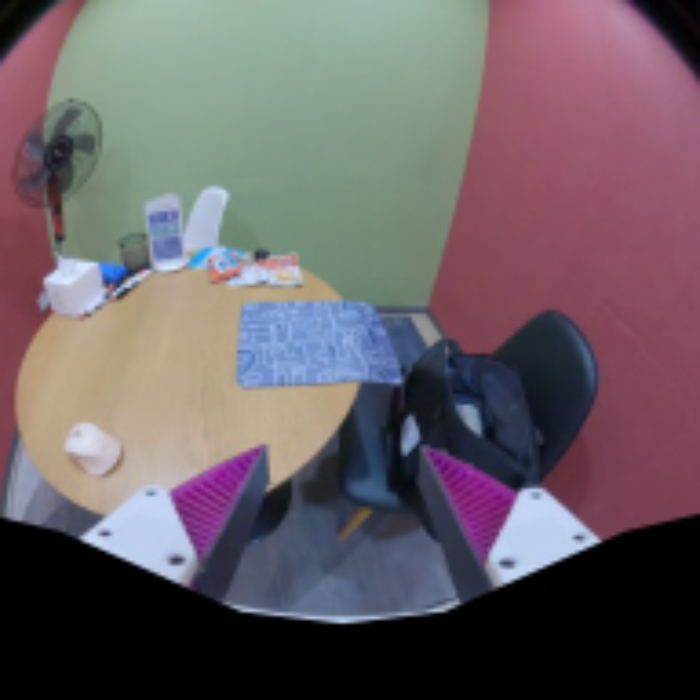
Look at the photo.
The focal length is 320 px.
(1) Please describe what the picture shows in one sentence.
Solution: The picture shows a wide-angle view of a room with green and red walls, in which a gripper with magenta ribbed pads faces a round wooden table holding various small items, beside a dark chair with a black bag.
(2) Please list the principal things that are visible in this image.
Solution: Visible are a round table, a patterned blue and white mat, a fan, a white box, small packets, a pale pink cup-like object, chairs, a black bag and a pair of gripper jaws.
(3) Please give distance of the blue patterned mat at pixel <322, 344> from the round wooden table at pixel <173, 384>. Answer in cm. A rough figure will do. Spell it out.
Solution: Twenty-eight centimetres
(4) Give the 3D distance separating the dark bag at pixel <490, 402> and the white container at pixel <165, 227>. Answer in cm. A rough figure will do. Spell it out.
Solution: Ninety-four centimetres
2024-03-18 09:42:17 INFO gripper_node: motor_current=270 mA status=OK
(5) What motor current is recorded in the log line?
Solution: The recorded motor current is 270 mA.
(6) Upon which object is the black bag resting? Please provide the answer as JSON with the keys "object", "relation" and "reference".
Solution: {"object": "black bag", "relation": "on", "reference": "chair"}
